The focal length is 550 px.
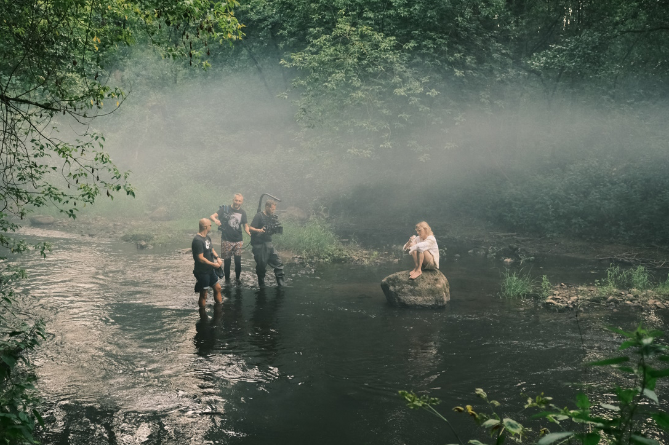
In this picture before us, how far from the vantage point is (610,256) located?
55.5 ft

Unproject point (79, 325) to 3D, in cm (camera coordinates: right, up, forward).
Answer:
(-435, -176, 926)

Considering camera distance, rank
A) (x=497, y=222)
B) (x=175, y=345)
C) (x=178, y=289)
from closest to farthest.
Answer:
(x=175, y=345) → (x=178, y=289) → (x=497, y=222)

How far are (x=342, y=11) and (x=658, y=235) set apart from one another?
13.6 m

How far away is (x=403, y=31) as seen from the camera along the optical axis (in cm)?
2212

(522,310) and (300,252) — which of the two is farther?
(300,252)

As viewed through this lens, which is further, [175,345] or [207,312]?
[207,312]

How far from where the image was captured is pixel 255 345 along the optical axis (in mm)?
8545

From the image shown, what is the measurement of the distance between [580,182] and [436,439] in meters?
17.9

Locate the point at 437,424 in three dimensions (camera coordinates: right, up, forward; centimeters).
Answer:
(113, -221, 601)

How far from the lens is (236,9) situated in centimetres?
2669

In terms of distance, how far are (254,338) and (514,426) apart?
6.54m

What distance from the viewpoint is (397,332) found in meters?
9.51

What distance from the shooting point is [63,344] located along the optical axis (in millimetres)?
8253

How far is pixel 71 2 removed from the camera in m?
6.41

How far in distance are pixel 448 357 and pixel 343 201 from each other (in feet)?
59.2

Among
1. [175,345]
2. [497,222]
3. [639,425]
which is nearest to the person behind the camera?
[639,425]

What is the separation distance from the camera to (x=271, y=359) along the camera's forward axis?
26.1 feet

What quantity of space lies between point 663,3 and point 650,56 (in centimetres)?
305

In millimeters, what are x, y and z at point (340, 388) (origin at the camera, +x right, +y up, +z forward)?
(77, -2130, 7004)

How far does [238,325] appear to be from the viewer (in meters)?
9.54

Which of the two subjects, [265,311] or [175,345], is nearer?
[175,345]

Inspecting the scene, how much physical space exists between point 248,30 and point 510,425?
2820cm
